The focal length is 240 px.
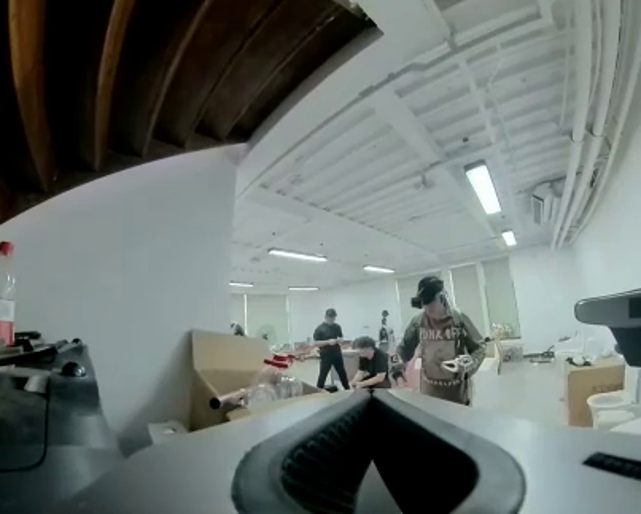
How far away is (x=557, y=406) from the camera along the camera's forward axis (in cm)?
177.9

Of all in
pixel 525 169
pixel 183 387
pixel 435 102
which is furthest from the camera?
pixel 525 169

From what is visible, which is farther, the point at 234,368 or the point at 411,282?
the point at 411,282

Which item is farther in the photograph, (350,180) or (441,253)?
(441,253)

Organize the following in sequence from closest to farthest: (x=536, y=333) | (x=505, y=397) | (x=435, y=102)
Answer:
1. (x=435, y=102)
2. (x=505, y=397)
3. (x=536, y=333)

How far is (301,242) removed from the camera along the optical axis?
435.6 cm

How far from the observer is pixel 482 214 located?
2857 mm

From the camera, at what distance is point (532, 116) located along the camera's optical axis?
1354mm

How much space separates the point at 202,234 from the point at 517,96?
7.928ft

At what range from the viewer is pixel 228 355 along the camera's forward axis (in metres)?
1.39

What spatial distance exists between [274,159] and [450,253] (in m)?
4.06

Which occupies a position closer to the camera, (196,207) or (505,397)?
(196,207)

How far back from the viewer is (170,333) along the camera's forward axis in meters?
1.28

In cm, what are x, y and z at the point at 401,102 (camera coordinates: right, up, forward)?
(51.8, 108.4, 145.9)

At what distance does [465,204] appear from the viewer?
2.55 metres

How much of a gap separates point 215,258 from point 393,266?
385.9 cm

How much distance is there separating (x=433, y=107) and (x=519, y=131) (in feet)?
2.90

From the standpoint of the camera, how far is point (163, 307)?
4.207 feet

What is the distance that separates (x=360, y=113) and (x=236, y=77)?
0.90 metres

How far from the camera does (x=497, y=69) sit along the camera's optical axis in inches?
42.00

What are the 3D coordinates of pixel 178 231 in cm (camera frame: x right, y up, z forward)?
(-87.4, 16.1, 143.7)

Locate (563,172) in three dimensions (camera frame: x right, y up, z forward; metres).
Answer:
(2.815, 1.089, 1.915)

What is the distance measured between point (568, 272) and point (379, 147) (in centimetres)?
441.9
